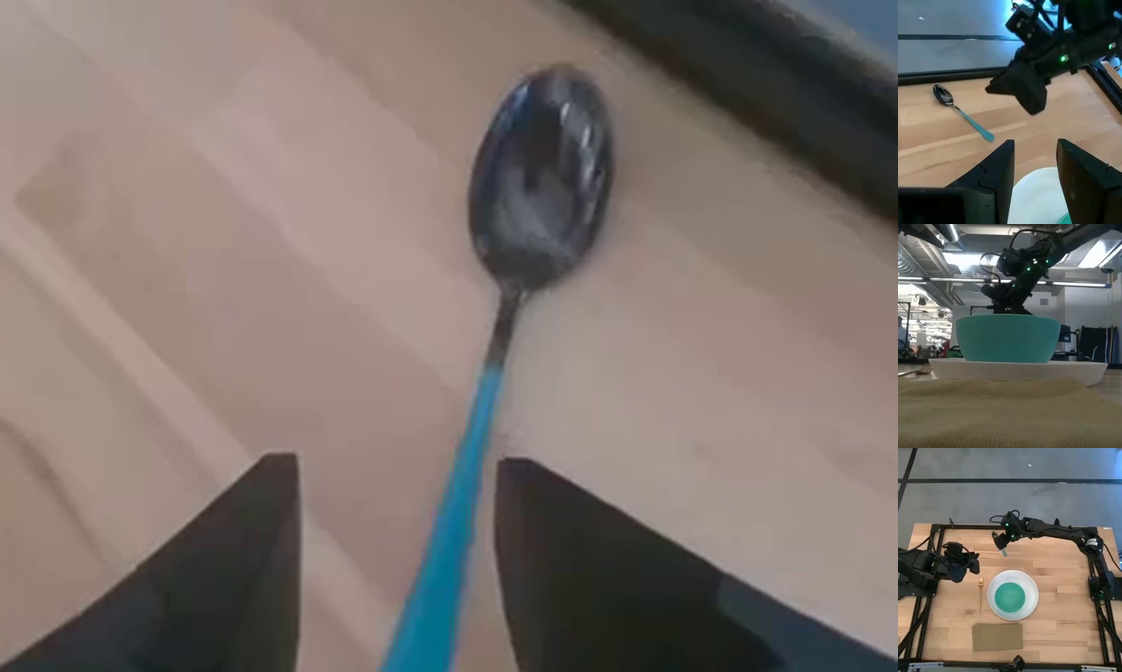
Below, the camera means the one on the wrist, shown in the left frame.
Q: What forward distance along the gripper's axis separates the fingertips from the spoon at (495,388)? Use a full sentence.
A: The axial distance from the jaws to the spoon at (495,388) is 0.109 metres.
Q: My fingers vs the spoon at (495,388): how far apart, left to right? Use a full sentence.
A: For the fingers to line up with the spoon at (495,388), the hand should shift 0.032 metres right.
